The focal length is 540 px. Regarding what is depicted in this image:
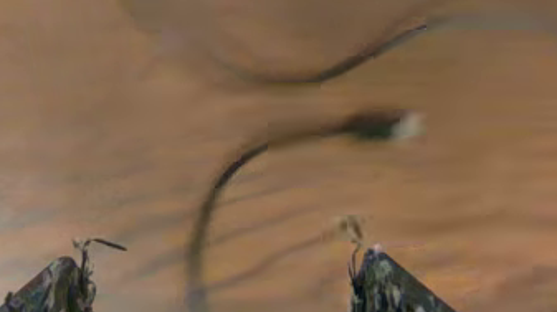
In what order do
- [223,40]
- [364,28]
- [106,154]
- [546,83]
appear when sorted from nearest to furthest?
[106,154]
[223,40]
[364,28]
[546,83]

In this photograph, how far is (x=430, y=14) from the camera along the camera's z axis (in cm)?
36.0

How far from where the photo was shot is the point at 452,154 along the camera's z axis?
35.4cm

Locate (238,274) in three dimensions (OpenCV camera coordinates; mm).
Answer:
(-24, 68, 316)

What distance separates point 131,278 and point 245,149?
0.099 meters

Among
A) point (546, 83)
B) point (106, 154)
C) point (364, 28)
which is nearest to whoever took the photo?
point (106, 154)

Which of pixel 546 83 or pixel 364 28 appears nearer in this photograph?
pixel 364 28

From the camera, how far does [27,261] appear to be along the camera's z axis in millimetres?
290

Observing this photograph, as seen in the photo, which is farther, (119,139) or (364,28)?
(364,28)

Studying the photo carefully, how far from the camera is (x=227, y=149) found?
0.322 metres

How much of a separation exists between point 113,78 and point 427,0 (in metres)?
0.210

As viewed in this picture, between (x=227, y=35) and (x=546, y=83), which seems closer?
(x=227, y=35)

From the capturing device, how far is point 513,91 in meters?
0.368

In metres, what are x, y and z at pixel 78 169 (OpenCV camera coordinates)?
(-0.116, 0.008, 0.301)

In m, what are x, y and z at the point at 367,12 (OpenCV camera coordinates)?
(0.057, -0.093, 0.351)

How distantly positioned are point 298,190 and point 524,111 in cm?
16.1

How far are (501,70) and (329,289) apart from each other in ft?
0.598

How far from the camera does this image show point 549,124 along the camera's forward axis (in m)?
0.371

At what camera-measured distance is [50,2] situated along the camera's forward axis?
0.306 meters

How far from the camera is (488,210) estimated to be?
0.355 m

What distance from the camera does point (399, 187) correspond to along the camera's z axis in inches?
13.52

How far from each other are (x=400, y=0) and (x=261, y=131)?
128 millimetres

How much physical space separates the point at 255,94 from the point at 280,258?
0.098 meters
